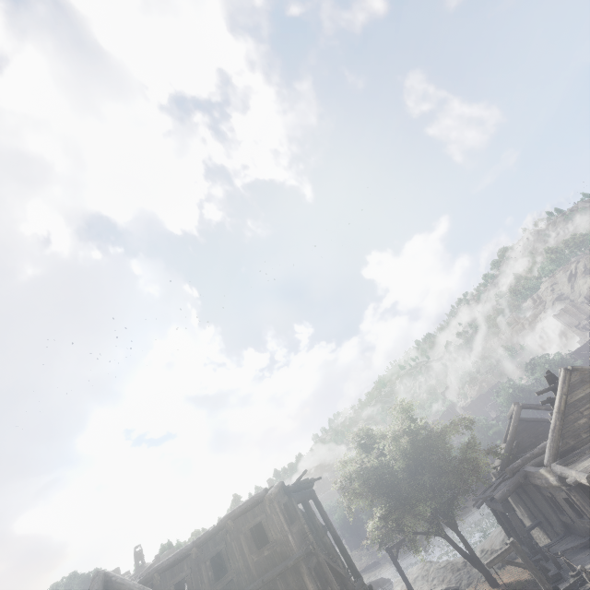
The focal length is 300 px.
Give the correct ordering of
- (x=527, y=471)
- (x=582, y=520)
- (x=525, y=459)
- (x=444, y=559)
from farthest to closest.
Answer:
(x=444, y=559) → (x=525, y=459) → (x=527, y=471) → (x=582, y=520)

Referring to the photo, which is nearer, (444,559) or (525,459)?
(525,459)

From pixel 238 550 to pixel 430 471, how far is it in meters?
18.1

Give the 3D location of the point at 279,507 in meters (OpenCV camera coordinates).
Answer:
(-0.76, 10.60, 14.71)

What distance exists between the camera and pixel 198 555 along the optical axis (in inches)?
565

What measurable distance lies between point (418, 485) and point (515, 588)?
24.3 ft

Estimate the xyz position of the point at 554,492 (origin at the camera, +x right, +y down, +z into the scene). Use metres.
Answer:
(13.30, 10.13, 15.12)

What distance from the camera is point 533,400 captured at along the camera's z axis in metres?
54.4

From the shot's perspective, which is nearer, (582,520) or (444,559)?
(582,520)

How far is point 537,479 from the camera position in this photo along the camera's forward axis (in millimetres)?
16078

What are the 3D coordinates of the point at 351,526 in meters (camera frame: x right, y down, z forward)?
(10.84, 44.33, 56.41)

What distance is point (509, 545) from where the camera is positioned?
11.9 m

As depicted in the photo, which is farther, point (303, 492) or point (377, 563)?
point (377, 563)

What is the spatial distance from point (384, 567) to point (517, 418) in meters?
39.8

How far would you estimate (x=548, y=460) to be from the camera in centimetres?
1426

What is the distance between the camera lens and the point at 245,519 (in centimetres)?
1440

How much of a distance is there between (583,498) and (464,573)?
19188mm

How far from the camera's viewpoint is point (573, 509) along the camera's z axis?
45.9 feet

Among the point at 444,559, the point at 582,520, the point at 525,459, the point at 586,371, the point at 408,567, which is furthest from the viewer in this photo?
the point at 408,567

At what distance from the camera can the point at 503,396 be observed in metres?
56.0

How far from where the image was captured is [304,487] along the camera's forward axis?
1828 cm

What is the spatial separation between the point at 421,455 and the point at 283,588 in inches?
581

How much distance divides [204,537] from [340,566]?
7.57 metres
